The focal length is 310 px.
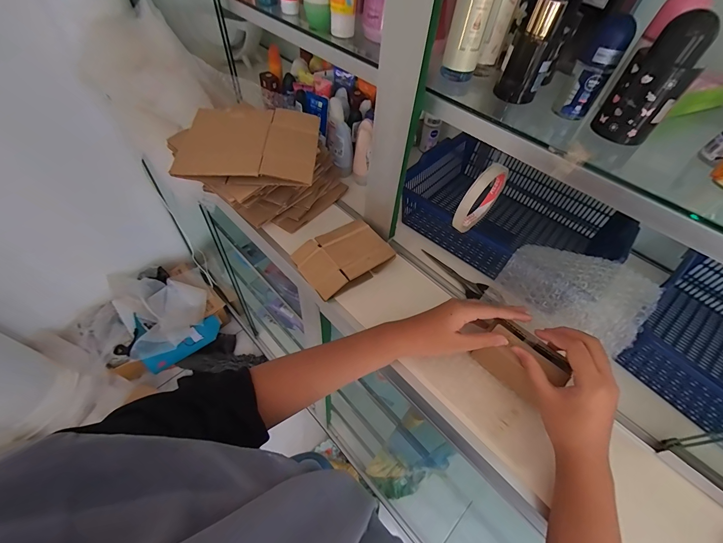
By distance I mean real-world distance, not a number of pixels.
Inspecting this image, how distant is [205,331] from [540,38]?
144.9cm

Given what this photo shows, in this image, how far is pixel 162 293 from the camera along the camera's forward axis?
1357 millimetres

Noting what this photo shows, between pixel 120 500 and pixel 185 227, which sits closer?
pixel 120 500

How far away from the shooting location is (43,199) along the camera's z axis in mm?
855

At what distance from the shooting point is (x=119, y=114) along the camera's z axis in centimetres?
70.7

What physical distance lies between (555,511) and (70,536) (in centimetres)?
39.5

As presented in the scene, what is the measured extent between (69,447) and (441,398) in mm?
360

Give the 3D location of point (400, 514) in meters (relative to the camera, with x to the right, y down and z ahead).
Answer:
(0.141, 0.887, 1.147)

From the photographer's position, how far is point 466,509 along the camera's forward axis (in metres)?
1.170

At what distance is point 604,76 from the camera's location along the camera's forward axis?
0.311 m

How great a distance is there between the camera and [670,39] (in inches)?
10.51

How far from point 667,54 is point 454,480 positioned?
138.9 cm

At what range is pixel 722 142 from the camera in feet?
0.960

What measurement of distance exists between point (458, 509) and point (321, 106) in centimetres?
140.1

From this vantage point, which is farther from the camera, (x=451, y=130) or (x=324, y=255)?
(x=451, y=130)

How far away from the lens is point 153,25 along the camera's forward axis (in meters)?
0.759

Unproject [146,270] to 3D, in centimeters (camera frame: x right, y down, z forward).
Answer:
(-91.1, -0.5, 133.3)

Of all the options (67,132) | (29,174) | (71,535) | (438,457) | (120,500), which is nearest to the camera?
(71,535)

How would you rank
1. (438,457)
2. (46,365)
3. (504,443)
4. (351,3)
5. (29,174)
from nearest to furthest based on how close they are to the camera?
1. (504,443)
2. (351,3)
3. (29,174)
4. (438,457)
5. (46,365)

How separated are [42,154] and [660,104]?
1.099 meters

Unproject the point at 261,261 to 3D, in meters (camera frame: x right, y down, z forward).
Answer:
(-0.344, -0.033, 1.077)

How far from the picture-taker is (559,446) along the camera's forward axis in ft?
1.064

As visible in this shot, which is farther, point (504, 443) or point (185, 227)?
point (185, 227)
